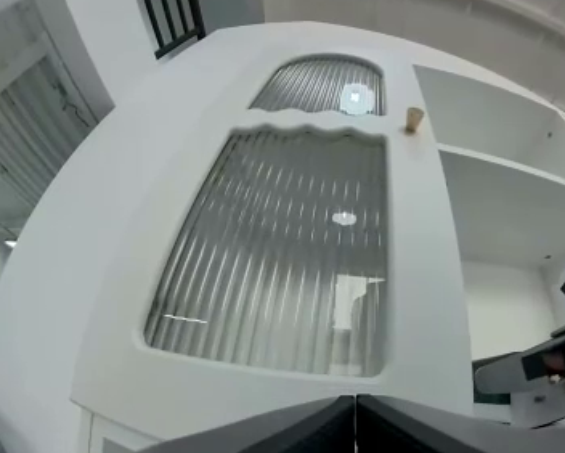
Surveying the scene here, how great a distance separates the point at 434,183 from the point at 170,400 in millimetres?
272

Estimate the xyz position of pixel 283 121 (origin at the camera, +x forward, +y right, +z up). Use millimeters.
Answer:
(286, -3, 122)

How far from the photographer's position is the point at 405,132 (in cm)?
24.9

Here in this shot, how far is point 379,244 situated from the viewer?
176 mm

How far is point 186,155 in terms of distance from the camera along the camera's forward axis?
0.278 metres

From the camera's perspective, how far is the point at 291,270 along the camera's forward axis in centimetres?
18.0

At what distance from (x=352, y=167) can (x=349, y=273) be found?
4.58 inches

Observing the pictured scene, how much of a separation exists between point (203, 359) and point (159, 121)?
2.936 ft

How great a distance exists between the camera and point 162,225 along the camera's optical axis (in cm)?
22.1

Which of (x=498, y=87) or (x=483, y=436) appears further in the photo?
(x=498, y=87)

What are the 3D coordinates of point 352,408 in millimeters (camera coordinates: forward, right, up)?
(81, 26, -77)

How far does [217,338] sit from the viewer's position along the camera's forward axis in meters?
0.159

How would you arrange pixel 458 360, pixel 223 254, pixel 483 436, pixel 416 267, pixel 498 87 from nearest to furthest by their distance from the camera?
pixel 483 436, pixel 458 360, pixel 416 267, pixel 223 254, pixel 498 87

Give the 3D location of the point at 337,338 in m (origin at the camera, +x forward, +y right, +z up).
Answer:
(0.142, 0.033, -0.072)

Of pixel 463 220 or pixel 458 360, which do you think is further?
pixel 463 220

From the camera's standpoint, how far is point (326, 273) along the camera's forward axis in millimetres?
173

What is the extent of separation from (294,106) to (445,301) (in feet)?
0.977

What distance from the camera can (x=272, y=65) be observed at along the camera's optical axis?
416 millimetres

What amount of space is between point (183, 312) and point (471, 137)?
67.7cm

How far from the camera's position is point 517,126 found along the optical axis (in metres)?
0.409

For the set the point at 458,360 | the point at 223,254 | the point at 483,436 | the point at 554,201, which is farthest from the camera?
the point at 554,201

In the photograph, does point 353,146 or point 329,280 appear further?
point 353,146

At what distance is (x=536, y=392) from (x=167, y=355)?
307mm
